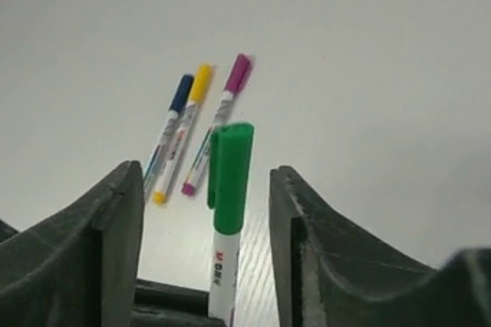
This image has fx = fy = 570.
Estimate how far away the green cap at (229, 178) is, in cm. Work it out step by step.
Physical size ≈ 1.4 cm
Endpoints: (208, 177), (247, 180)
Apparent size = √((247 - 208)² + (180 - 177)²) = 39 px
Distance = focal length · physical size / apparent size = 570 · 1.4 / 39 = 20.5 cm
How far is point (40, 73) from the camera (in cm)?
66.8
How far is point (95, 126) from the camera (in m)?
0.566
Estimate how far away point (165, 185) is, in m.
0.476
